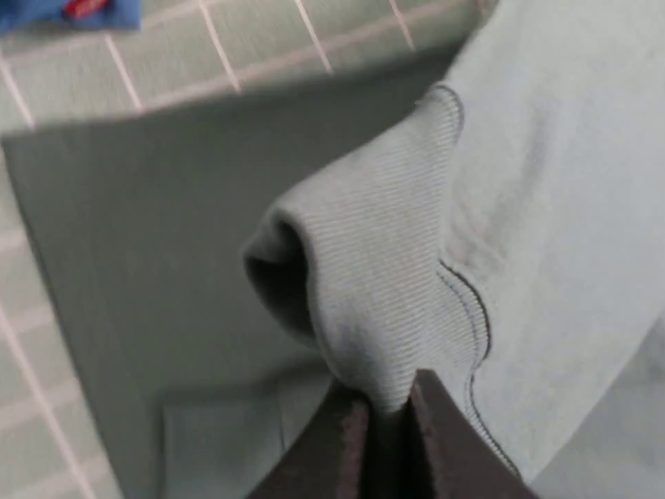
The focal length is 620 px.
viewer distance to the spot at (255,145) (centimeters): 31.5
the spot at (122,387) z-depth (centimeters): 30.3
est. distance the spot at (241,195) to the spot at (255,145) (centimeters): 2.6
